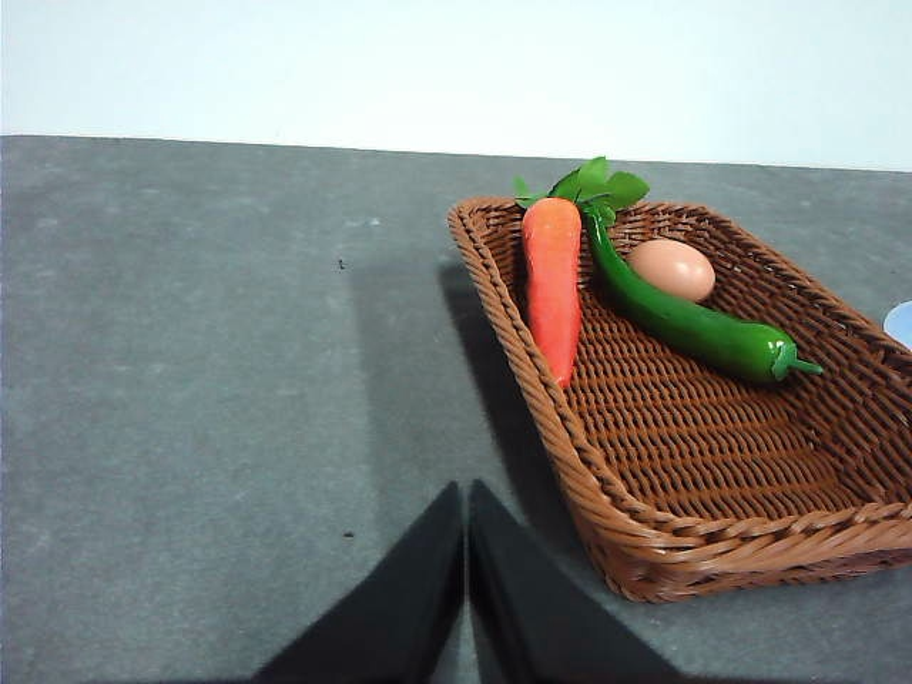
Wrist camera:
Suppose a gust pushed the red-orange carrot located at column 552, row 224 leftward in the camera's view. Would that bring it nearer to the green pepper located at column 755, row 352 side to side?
no
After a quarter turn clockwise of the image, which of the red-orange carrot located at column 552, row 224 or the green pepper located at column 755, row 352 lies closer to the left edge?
the green pepper
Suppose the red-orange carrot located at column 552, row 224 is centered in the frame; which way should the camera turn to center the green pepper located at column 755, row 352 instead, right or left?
right
